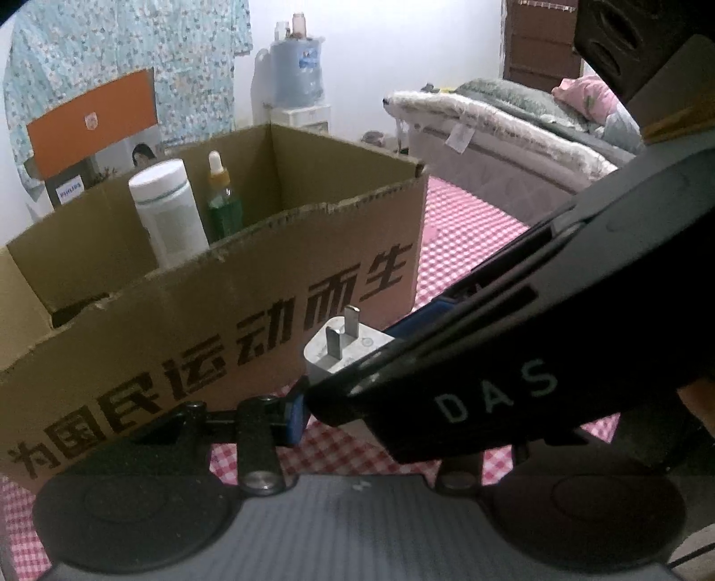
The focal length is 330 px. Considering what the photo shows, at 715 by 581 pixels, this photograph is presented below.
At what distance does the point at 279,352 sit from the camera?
0.181 meters

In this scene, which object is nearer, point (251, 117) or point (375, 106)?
point (251, 117)

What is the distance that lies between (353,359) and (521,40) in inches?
133.16

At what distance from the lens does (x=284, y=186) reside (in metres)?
0.341

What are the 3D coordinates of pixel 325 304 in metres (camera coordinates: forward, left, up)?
(0.183, 0.020, 0.001)

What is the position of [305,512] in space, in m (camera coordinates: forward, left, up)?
(0.051, 0.010, -0.037)

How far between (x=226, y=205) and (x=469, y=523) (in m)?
0.317

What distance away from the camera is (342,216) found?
153 mm

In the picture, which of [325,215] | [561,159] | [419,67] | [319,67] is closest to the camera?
[325,215]

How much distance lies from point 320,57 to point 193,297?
1.867 meters

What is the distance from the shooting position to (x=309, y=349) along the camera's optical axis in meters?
0.137

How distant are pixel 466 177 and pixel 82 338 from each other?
0.747m

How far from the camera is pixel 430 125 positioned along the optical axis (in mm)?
684

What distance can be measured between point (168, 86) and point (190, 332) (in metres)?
1.800

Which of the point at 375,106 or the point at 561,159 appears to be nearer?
the point at 561,159

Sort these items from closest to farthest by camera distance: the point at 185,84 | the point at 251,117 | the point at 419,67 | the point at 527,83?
the point at 185,84
the point at 251,117
the point at 419,67
the point at 527,83

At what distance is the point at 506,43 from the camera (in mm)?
2161

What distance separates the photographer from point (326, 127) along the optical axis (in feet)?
5.478

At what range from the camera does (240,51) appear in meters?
1.316

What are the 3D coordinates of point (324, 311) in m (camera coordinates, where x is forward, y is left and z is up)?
(0.185, 0.021, -0.003)

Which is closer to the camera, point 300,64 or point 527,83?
point 300,64

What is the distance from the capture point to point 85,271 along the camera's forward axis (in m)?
0.249

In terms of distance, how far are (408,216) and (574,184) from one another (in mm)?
469
